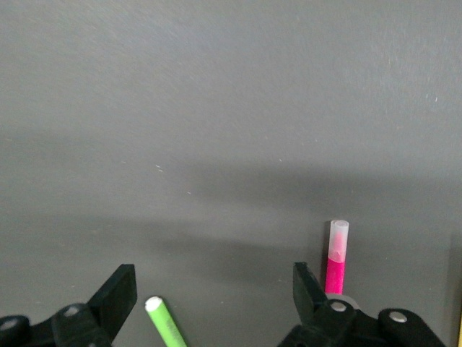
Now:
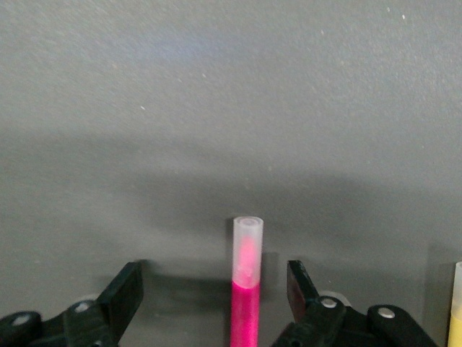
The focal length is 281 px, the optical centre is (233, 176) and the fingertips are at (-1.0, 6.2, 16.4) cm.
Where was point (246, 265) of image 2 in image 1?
[339, 249]
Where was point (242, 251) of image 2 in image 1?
[336, 241]
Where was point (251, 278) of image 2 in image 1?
[341, 257]
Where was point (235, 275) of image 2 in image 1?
[331, 255]
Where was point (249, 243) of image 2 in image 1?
[341, 237]
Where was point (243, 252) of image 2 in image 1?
[337, 242]
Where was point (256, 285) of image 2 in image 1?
[343, 261]
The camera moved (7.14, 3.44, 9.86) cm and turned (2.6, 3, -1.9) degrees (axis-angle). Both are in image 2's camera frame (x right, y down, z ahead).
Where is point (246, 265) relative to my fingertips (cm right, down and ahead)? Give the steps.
Same point in image 1: (339, 249)
Lens distortion: small
Without the rotation = (339, 249) rotated by (-2.6, -3, 1.9) degrees = (321, 265)
Parallax in x = 321 - 246 = 75 px
Pixels from centre = 321 - 233 = 88 px
Depth = (focal length × move right - pixels from centre × move ahead) / parallax = (281 × 7.14 - 88 × 9.86) / 75 = (2006.34 - 867.68) / 75 = 1138.66 / 75 = 15.2 cm
Right of the camera = (x - centre x) × depth / focal length = (246 - 233) × 15.2 / 281 = 0.7 cm
Down from the camera = (y - centre y) × depth / focal length = (265 - 176) × 15.2 / 281 = 4.8 cm
From the fingertips = (right, down, depth) - fingertips = (0.7, 4.8, 15.2) - (-1.0, 6.2, 16.4) = (1.7, -1.4, -1.2) cm
Between the fingers? maybe
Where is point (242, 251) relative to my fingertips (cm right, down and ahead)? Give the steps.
Same point in image 1: (336, 241)
Lens distortion: small
Without the rotation = (336, 241) rotated by (-2.6, -3, 1.9) degrees = (318, 256)
Parallax in x = 318 - 242 = 76 px
Pixels from centre = 318 - 233 = 85 px
Depth = (focal length × move right - pixels from centre × move ahead) / parallax = (281 × 7.14 - 85 × 9.86) / 76 = (2006.34 - 838.1) / 76 = 1168.24 / 76 = 15.4 cm
Right of the camera = (x - centre x) × depth / focal length = (242 - 233) × 15.4 / 281 = 0.5 cm
Down from the camera = (y - centre y) × depth / focal length = (251 - 176) × 15.4 / 281 = 4.1 cm
From the fingertips = (right, down, depth) - fingertips = (0.5, 4.1, 15.4) - (-1.0, 6.2, 16.4) = (1.5, -2.1, -1.0) cm
Between the fingers? no
